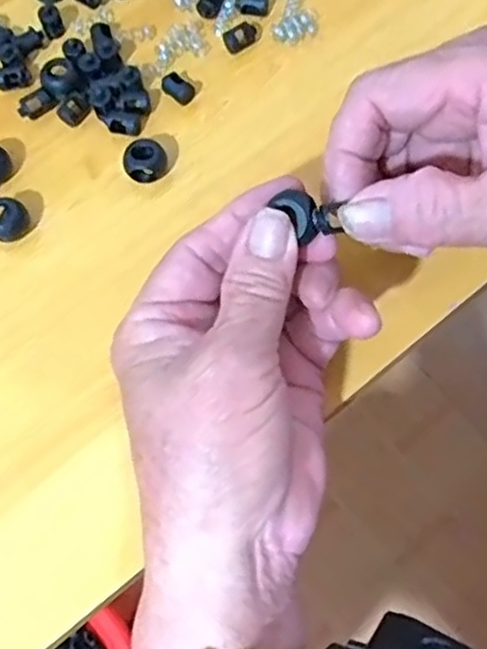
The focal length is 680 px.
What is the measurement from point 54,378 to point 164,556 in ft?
0.306

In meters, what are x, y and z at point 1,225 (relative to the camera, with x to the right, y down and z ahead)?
(-0.096, -0.039, 0.269)

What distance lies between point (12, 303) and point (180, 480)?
0.122 m

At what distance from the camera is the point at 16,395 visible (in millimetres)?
252

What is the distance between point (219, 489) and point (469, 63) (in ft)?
0.448

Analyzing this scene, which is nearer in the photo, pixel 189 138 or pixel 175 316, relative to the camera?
pixel 175 316

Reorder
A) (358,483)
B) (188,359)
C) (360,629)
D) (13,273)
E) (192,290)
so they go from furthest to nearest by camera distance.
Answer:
(358,483), (360,629), (13,273), (192,290), (188,359)

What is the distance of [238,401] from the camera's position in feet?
0.606

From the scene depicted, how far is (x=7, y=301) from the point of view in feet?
0.878

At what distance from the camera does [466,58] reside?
0.629ft

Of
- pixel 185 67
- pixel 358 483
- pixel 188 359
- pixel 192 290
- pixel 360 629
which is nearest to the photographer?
pixel 188 359

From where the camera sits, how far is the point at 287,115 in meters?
0.290

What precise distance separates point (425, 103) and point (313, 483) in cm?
11.8

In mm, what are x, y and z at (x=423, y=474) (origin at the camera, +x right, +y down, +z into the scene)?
(188, 156, 709)

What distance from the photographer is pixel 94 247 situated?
0.275 m

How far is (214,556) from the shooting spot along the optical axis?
7.26 inches

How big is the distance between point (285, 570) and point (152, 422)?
0.060m

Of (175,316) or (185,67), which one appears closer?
(175,316)

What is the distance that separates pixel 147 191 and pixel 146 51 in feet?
0.227

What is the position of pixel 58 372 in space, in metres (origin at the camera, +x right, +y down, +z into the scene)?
(-0.069, 0.018, 0.254)

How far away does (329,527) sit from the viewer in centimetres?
67.6

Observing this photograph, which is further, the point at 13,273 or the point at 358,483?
the point at 358,483

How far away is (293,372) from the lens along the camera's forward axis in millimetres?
226
